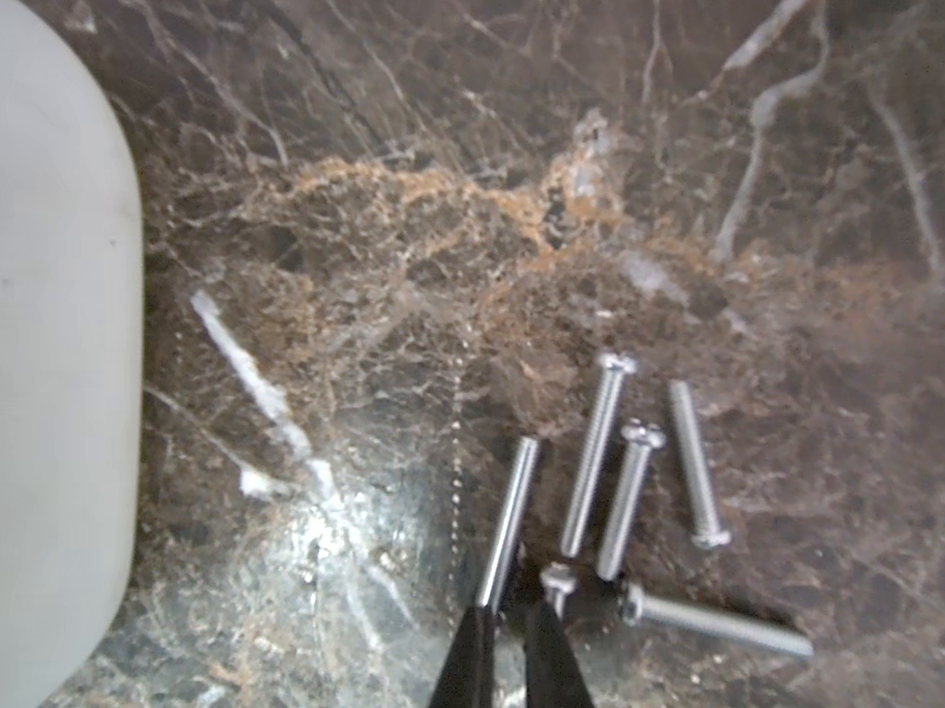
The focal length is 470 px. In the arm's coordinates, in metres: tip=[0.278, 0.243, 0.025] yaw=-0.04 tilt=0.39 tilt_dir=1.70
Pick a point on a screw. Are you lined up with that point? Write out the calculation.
Screw: pixel (616, 366)
Spot straight below the gripper: (507, 596)
Offset right in the image ≈ 0.022 m
Offset up in the image ≈ 0.051 m
Image right, in the arm's axes = (cos(yaw), sin(yaw)) = (cos(-0.04), sin(-0.04)) = (0.999, -0.040)
Image up, in the arm's axes = (-sin(yaw), cos(yaw)) = (0.040, 0.999)
Move = offset right × image right + offset up × image up = 0.022 × (0.999, -0.040) + 0.051 × (0.040, 0.999) = (0.024, 0.050) m
New position = tip + move = (0.278, 0.243) + (0.024, 0.050) = (0.302, 0.293) m
Length of the move = √(0.024² + 0.050²) = 0.055 m
Lined up (within 0.02 m)? 0.055 ≥ 0.02, so no
